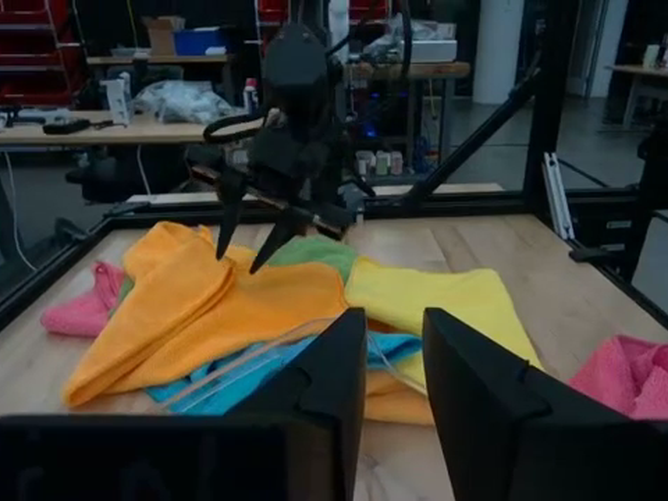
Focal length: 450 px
distance from camera to point (180, 299)	47 centimetres
point (91, 141) or point (526, 251) in front	point (526, 251)
dist point (529, 174) to point (526, 251)	18 centimetres
closer to viewer point (439, 59) vs point (529, 174)	point (529, 174)
depth reading for point (536, 251)	65 centimetres
estimated depth of point (629, 329)	46 centimetres
